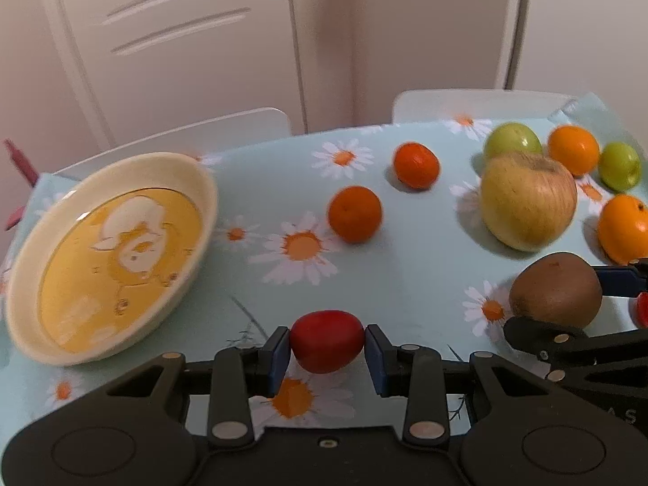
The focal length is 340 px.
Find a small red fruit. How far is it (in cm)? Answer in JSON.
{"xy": [328, 354], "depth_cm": 13.9}
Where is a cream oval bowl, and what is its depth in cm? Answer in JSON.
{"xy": [200, 187], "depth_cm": 23.8}
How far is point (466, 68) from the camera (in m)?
0.430
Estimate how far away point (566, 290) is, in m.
0.147
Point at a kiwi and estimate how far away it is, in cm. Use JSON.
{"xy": [556, 294], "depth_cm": 14.8}
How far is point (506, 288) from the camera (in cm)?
19.8
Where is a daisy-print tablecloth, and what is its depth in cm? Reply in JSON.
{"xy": [399, 263], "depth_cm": 21.6}
